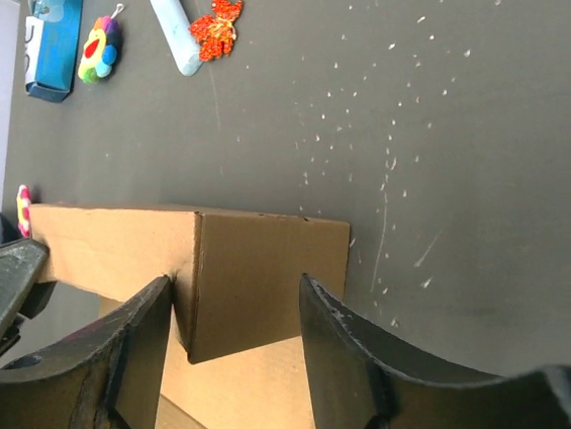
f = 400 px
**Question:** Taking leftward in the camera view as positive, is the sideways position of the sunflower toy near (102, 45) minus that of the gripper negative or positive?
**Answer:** positive

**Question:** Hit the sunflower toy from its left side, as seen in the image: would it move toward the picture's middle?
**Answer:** yes

